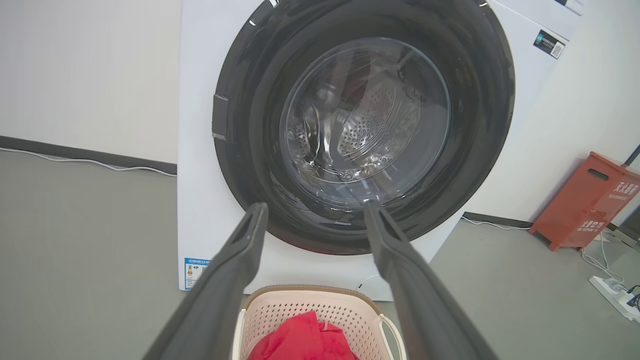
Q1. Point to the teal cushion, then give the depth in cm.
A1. not in frame

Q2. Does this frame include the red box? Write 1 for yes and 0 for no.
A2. 1

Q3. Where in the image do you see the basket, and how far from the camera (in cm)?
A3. [300, 305], 48.7 centimetres

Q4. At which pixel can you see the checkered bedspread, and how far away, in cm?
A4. no checkered bedspread visible

